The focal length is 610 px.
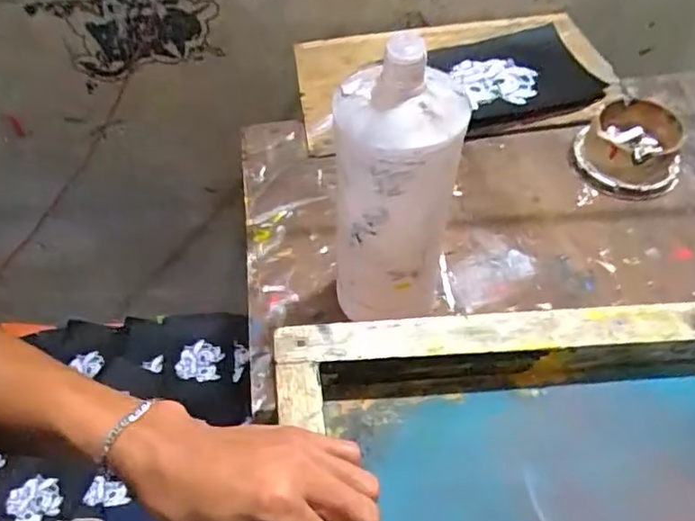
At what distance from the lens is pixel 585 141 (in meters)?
0.627

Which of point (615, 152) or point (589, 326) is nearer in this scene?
point (589, 326)

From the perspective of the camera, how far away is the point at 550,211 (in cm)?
59.5

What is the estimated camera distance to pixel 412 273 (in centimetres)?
45.2

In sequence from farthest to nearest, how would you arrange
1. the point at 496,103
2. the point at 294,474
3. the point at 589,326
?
1. the point at 496,103
2. the point at 589,326
3. the point at 294,474

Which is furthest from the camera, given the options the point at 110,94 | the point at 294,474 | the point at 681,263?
the point at 110,94

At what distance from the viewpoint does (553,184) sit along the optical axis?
61.9cm

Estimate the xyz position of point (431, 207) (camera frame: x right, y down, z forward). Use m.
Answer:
(0.054, -0.034, 0.403)

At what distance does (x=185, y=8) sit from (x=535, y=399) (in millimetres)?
630

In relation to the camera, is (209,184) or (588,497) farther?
(209,184)

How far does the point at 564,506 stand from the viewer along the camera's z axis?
0.390 m

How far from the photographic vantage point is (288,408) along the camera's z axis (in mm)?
374

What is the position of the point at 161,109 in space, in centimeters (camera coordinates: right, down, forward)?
(-27.0, -21.9, 88.5)

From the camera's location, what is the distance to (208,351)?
119.3 cm

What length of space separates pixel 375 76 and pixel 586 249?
29.7 cm

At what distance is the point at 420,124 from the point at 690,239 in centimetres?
35.0

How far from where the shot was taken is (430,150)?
0.362 m

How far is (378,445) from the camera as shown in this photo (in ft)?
1.326

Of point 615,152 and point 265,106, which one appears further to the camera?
point 265,106

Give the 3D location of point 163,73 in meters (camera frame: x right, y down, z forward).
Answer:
(-0.251, -0.254, 0.834)

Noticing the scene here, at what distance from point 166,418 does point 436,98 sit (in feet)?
0.791

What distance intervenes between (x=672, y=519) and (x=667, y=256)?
0.823 feet

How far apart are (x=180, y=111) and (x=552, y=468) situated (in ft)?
2.382
